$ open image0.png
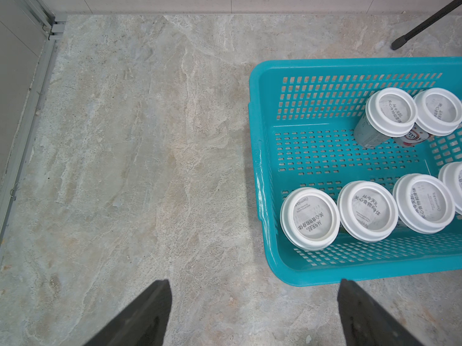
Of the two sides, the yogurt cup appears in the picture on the right.
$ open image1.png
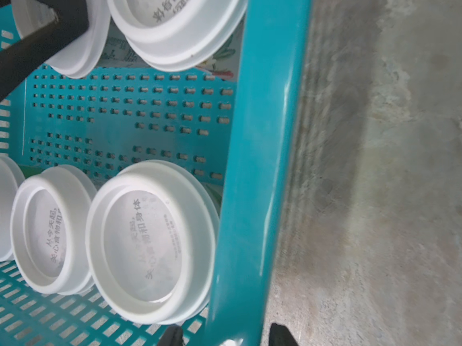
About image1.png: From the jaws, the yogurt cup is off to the left as seen in the photo.
